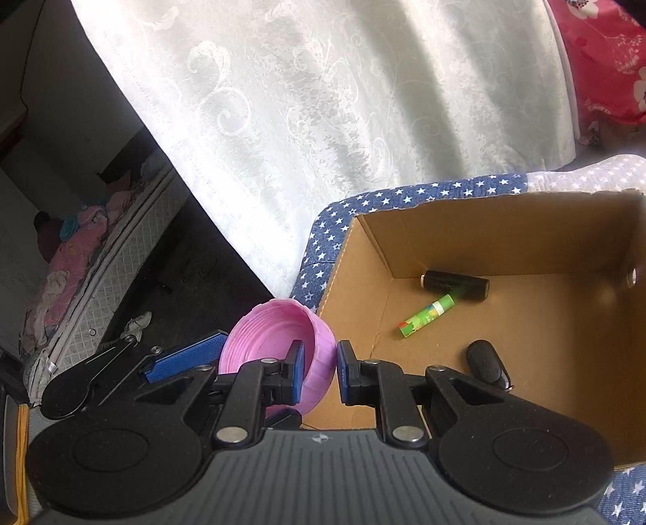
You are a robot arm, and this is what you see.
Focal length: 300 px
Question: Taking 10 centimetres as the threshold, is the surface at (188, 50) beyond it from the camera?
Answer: yes

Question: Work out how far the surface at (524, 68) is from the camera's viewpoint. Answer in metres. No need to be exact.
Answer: about 0.59 metres

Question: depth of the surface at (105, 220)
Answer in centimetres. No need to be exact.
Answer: about 165 centimetres

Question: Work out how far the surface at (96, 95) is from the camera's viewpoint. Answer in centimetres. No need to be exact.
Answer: about 171 centimetres

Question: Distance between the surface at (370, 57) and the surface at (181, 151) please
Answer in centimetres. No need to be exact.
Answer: about 59 centimetres

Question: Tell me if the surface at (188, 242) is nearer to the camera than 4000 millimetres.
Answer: yes

